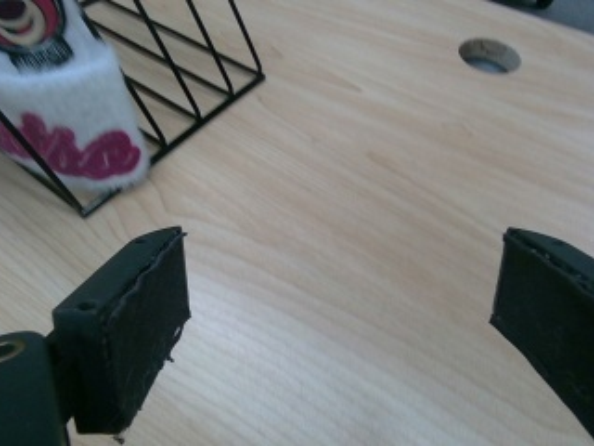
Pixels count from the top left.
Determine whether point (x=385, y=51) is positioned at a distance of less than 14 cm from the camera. no
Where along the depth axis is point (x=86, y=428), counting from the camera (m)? approximately 0.068 m
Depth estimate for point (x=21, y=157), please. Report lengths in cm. approximately 22.8 cm
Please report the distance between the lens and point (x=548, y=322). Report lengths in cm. approximately 7.7 cm
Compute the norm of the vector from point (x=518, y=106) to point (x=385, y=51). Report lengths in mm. approximately 110 mm
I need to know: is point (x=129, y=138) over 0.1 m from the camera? yes
